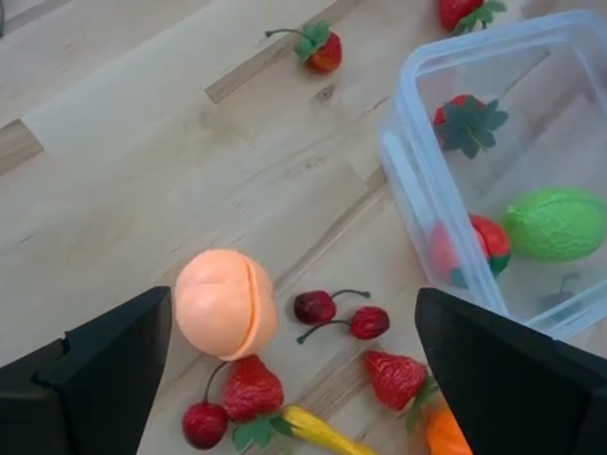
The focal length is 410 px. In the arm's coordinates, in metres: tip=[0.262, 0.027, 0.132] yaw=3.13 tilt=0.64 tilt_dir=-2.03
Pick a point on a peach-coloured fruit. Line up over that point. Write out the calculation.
Peach-coloured fruit: pixel (224, 303)
Going straight down, the gripper lands at: (223, 314)
Error right in the image ≈ 0.000 m
Error up in the image ≈ 0.005 m
Image right, in the arm's axes = (cos(yaw), sin(yaw)) = (cos(3.13), sin(3.13)) = (-1.000, 0.012)
Image up, in the arm's axes = (-sin(yaw), cos(yaw)) = (-0.012, -1.000)
Move = error right × image right + error up × image up = 0.000 × (-1.000, 0.012) + 0.005 × (-0.012, -1.000) = (0.000, -0.005) m
New position = tip + move = (0.262, 0.027) + (0.000, -0.005) = (0.262, 0.022) m
Distance to move = √(0.000² + (-0.005)²) = 0.005 m
Lined up to begin with (within 0.02 m)? 0.005 < 0.02, so yes
